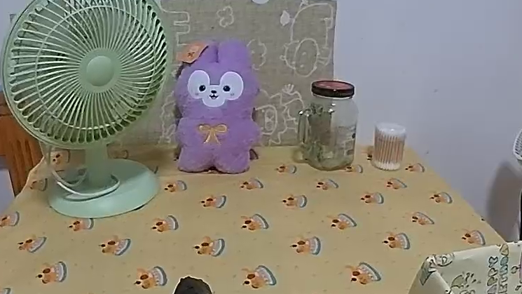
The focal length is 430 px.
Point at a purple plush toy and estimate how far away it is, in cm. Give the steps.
Position in the image: (217, 88)
Edges: (215, 43), (219, 171)
Apparent size = sqrt((219 - 215)^2 + (171 - 43)^2) = 128 px
Actual size: about 21.8 cm
Depth = focal length * actual size / apparent size = 430 * 21.8 / 128 = 73.2 cm
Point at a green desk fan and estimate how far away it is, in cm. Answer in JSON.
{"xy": [85, 57], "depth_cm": 45.4}
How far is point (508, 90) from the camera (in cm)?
78.7
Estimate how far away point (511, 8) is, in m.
0.708
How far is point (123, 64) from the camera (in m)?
0.487
